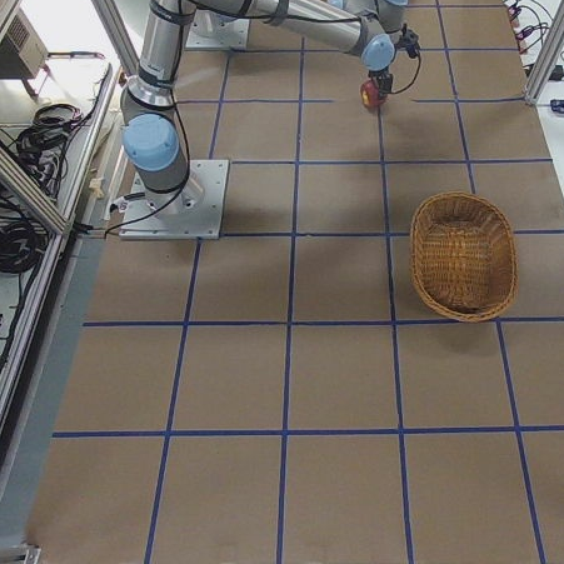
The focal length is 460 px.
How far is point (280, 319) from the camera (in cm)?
106.7
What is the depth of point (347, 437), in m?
0.942
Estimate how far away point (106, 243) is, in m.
1.174
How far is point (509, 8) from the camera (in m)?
1.719
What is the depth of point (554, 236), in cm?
117.2
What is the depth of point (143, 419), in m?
0.958
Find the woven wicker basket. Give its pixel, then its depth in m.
(464, 256), 1.124 m
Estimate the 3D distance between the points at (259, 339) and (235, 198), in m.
0.408
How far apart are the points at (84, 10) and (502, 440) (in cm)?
148.7
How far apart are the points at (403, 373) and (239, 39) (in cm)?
122.8
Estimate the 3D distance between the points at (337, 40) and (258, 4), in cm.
18.7
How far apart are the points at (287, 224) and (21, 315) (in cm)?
127.1
